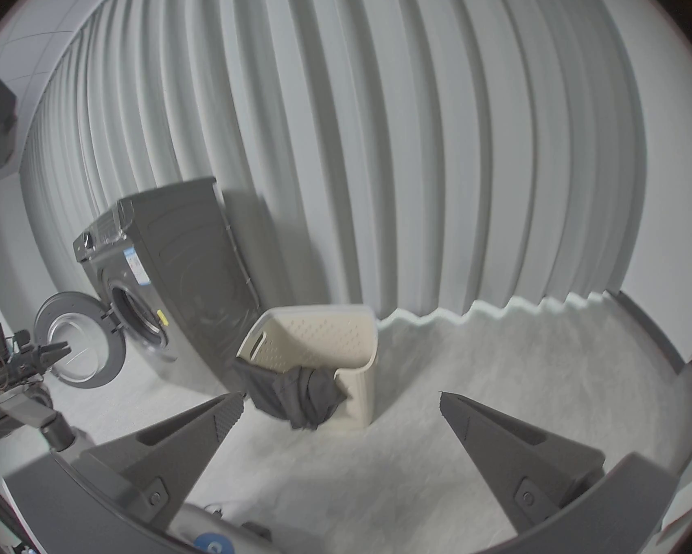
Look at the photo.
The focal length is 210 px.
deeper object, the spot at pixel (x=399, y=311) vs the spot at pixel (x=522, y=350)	The spot at pixel (x=399, y=311).
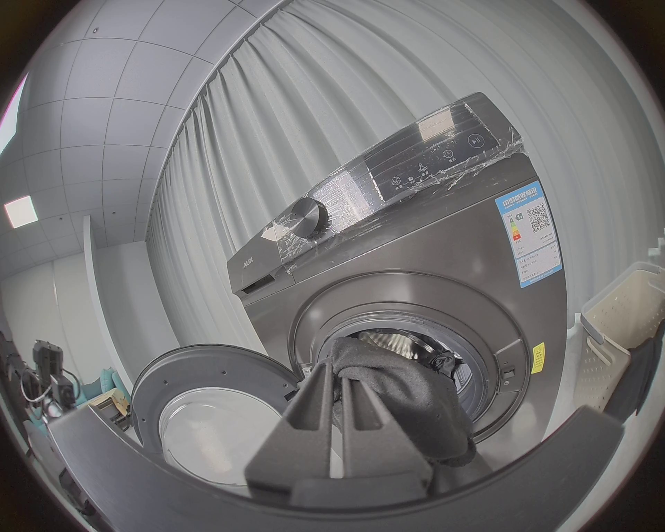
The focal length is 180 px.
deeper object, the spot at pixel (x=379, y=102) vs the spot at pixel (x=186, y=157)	The spot at pixel (x=186, y=157).
